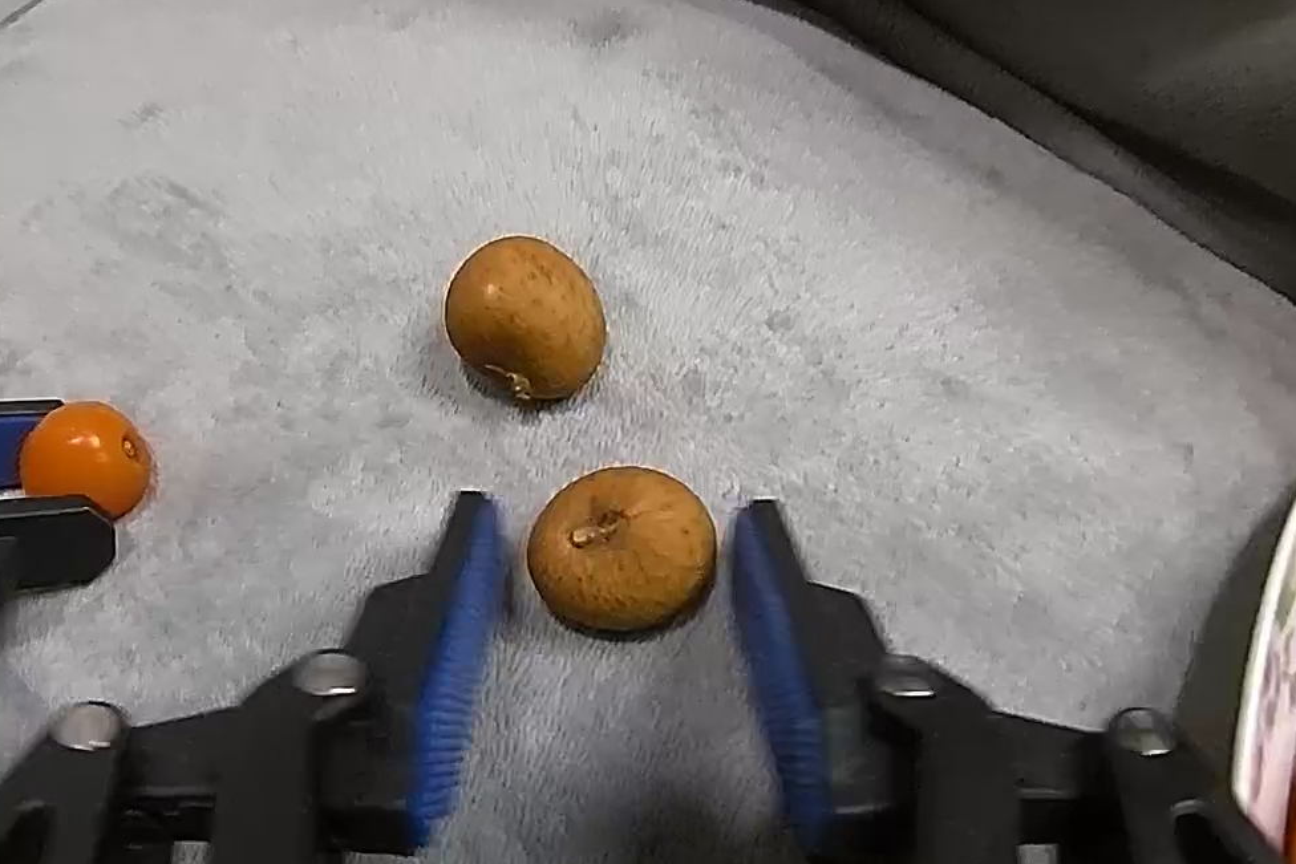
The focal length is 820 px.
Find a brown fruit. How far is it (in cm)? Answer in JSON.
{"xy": [623, 550], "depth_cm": 11.1}
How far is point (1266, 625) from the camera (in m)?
0.083
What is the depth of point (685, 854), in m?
0.100
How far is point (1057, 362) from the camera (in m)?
0.146
